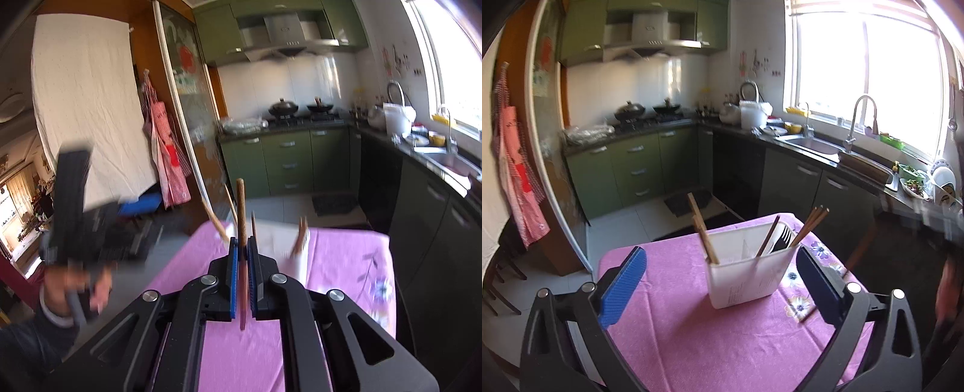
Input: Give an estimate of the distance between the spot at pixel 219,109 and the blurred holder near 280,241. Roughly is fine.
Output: 2.0 m
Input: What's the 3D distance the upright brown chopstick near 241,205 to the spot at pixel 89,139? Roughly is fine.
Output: 1.1 m
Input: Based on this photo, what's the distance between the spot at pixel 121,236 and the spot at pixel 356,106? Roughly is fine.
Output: 2.3 m
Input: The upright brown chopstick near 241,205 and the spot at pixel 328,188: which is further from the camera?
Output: the spot at pixel 328,188
